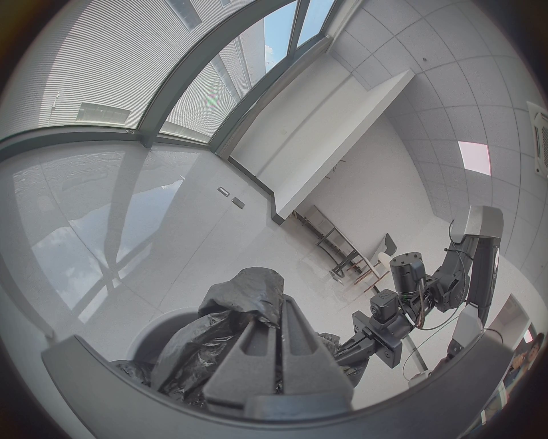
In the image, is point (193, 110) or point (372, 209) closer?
point (193, 110)

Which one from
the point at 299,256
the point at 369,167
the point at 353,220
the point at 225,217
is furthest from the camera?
the point at 353,220

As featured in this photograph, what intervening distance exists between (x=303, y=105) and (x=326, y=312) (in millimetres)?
2968

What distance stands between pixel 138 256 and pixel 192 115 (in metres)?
1.57

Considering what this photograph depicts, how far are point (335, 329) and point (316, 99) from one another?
3194 mm

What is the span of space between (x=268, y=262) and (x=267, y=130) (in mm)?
2328

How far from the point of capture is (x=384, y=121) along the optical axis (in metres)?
2.24

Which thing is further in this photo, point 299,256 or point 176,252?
point 299,256

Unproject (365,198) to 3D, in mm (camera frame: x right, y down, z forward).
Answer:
(1949, -453, 2819)

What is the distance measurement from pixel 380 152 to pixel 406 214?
5.868 ft

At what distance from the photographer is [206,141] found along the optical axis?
2016 mm

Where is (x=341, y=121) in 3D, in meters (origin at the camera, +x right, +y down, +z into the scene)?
(1.157, -1.666, 2.078)

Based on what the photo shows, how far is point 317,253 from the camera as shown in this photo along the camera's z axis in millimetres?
2011

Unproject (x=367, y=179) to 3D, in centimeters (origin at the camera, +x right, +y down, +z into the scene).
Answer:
(194.4, -84.0, 267.3)

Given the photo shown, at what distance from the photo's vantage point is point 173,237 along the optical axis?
52.5cm

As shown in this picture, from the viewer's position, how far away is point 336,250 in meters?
3.08

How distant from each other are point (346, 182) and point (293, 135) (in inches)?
53.23

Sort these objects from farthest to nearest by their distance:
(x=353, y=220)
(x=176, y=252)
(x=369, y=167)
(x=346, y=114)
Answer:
1. (x=353, y=220)
2. (x=369, y=167)
3. (x=346, y=114)
4. (x=176, y=252)

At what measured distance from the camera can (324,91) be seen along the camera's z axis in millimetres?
2056

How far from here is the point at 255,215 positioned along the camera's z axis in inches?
54.83

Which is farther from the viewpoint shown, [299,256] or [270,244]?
[299,256]

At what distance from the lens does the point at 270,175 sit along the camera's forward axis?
2.67m

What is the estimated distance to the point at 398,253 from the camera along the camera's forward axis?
330.7 cm
